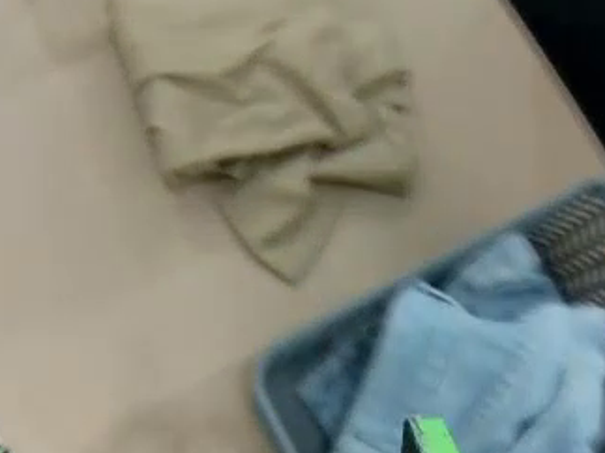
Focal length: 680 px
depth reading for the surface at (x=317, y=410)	498 mm
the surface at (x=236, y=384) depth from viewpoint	504 mm
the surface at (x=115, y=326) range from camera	502 mm
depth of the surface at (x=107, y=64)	565 mm
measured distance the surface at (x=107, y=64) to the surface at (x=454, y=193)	324 mm
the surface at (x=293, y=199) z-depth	547 mm
